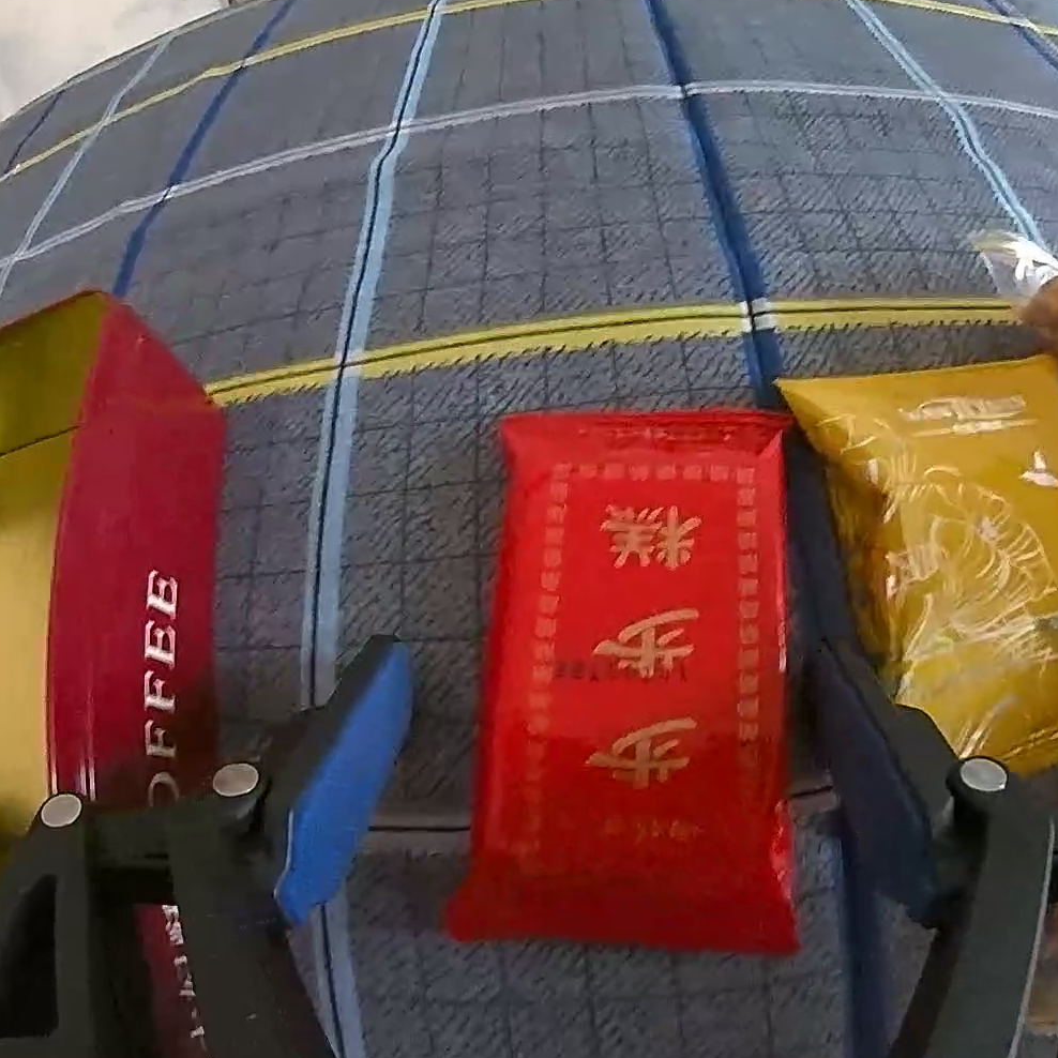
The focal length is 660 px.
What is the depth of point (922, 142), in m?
0.19
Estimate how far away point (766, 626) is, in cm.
11.1
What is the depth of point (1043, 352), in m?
0.14
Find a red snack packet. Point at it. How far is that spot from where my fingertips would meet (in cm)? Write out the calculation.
Where the fingertips would meet: pixel (611, 644), depth ≈ 13.1 cm
Red snack packet: pixel (630, 814), depth ≈ 9.9 cm
Forward = object depth - fingertip depth = 9.9 - 13.1 = -3.2 cm
Right of the fingertips ≈ 0.3 cm
Down from the fingertips ≈ 2.2 cm
Straight-line distance = √(forward² + right² + down²) = √((-3.2)² + 0.3² + 2.2²) = 3.9 cm
